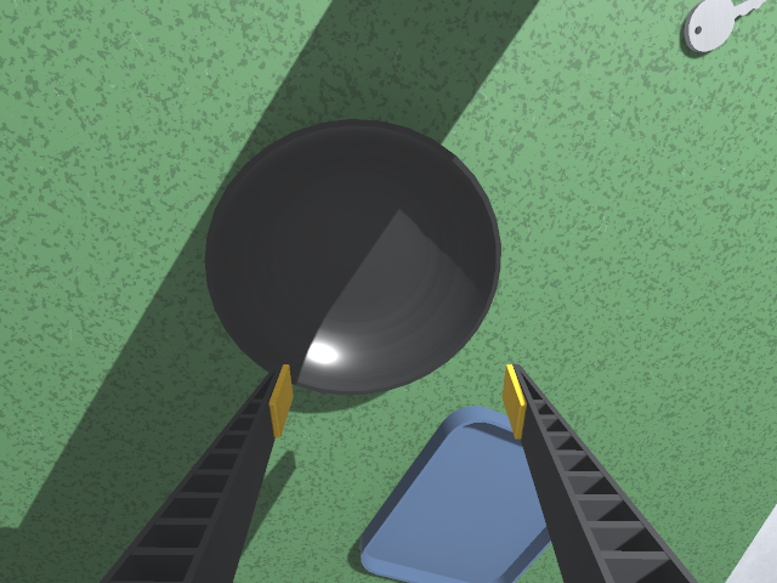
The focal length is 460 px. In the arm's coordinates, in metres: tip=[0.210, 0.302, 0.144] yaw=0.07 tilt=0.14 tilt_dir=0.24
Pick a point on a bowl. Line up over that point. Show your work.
Bowl: pixel (353, 256)
Spot straight below the gripper: (368, 263)
Offset right in the picture ≈ -0.009 m
Offset up in the picture ≈ 0.005 m
Picture right, in the arm's axes = (cos(yaw), sin(yaw)) = (cos(0.07), sin(0.07)) = (0.998, 0.070)
Picture up, in the arm's axes = (-sin(yaw), cos(yaw)) = (-0.070, 0.998)
Move = offset right × picture right + offset up × picture up = -0.009 × (0.998, 0.070) + 0.005 × (-0.070, 0.998) = (-0.009, 0.004) m
Goal = tip + move = (0.210, 0.302) + (-0.009, 0.004) = (0.201, 0.306) m
Length of the move = √((-0.009)² + 0.004²) = 0.010 m
Already lined up (within 0.02 m)? 0.010 < 0.02, so yes
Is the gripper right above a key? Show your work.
Key: pixel (714, 22)
Spot straight below the gripper: (368, 263)
Offset right in the picture ≈ 0.193 m
Offset up in the picture ≈ 0.128 m
Picture right, in the arm's axes = (cos(yaw), sin(yaw)) = (cos(0.07), sin(0.07)) = (0.998, 0.070)
Picture up, in the arm's axes = (-sin(yaw), cos(yaw)) = (-0.070, 0.998)
Move = offset right × picture right + offset up × picture up = 0.193 × (0.998, 0.070) + 0.128 × (-0.070, 0.998) = (0.184, 0.141) m
Goal = tip + move = (0.210, 0.302) + (0.184, 0.141) = (0.394, 0.443) m
Length of the move = √(0.184² + 0.141²) = 0.232 m
Lined up (within 0.02 m)? 0.232 ≥ 0.02, so no
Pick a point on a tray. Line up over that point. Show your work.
Tray: pixel (460, 508)
Spot straight below the gripper: (368, 263)
Offset right in the picture ≈ 0.070 m
Offset up in the picture ≈ -0.225 m
Picture right, in the arm's axes = (cos(yaw), sin(yaw)) = (cos(0.07), sin(0.07)) = (0.998, 0.070)
Picture up, in the arm's axes = (-sin(yaw), cos(yaw)) = (-0.070, 0.998)
Move = offset right × picture right + offset up × picture up = 0.070 × (0.998, 0.070) + (-0.225) × (-0.070, 0.998) = (0.086, -0.220) m
Goal = tip + move = (0.210, 0.302) + (0.086, -0.220) = (0.296, 0.082) m
Length of the move = √(0.086² + (-0.220)²) = 0.236 m
Already lined up (within 0.02 m)? 0.236 ≥ 0.02, so no
